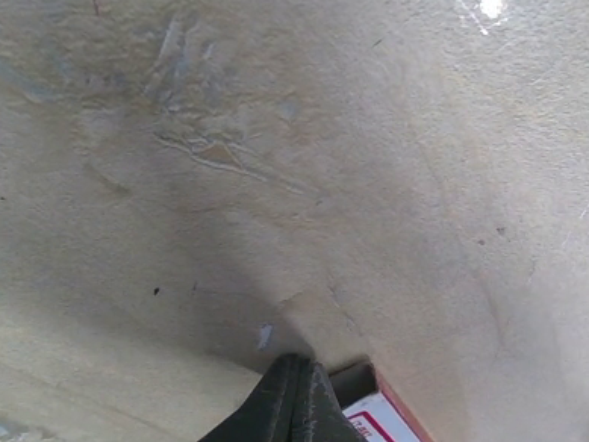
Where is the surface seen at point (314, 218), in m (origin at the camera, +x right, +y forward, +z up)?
(0.004, 0.116, 0.000)

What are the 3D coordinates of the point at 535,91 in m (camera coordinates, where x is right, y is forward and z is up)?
(0.043, 0.105, 0.023)

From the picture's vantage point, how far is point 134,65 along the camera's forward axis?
0.301 feet

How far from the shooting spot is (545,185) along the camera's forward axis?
0.395 ft

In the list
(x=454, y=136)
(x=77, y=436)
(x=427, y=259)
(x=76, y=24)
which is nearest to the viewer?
(x=76, y=24)

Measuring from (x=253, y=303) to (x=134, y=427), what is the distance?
0.054 meters

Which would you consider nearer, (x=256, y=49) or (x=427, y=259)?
(x=256, y=49)

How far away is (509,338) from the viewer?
0.508ft

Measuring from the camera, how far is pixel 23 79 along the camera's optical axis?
3.57 inches

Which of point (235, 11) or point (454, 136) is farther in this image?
point (454, 136)

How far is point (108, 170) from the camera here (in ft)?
0.337

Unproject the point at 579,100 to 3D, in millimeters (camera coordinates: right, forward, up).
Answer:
(53, 108, 22)

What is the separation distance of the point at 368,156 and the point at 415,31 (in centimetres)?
2.4

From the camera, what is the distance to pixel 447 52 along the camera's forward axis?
98 millimetres

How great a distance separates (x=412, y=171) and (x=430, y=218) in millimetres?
14

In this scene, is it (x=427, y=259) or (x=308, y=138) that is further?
(x=427, y=259)

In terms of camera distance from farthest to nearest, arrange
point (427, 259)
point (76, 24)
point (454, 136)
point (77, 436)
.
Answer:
point (77, 436) → point (427, 259) → point (454, 136) → point (76, 24)

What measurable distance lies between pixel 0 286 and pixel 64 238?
18mm

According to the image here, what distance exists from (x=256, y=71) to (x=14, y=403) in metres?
0.099

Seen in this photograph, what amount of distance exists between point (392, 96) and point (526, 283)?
2.63 inches

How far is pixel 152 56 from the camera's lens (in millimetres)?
91

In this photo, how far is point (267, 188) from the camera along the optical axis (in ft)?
0.361

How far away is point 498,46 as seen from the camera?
0.099m
